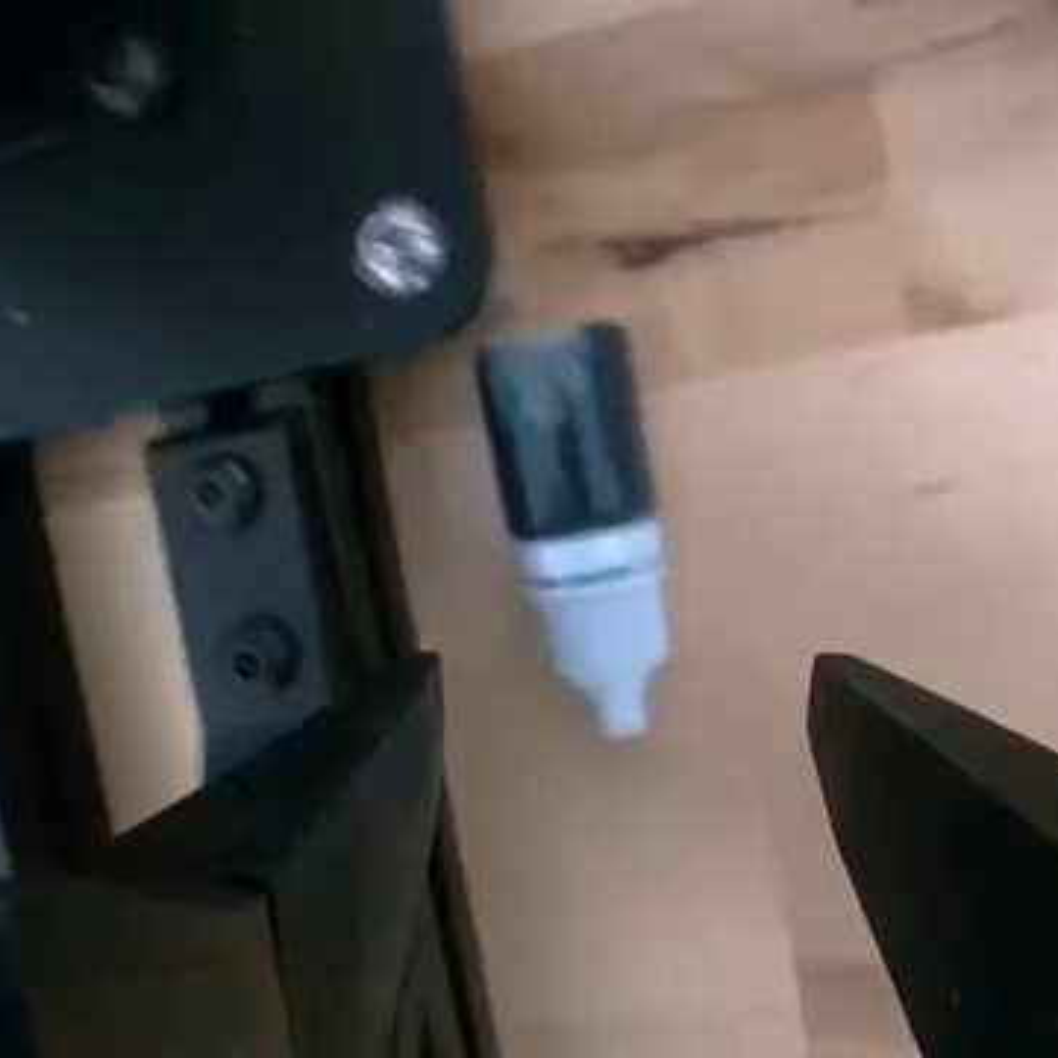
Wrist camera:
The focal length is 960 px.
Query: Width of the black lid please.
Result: From the image, the width of the black lid is estimated at 0.018 metres.
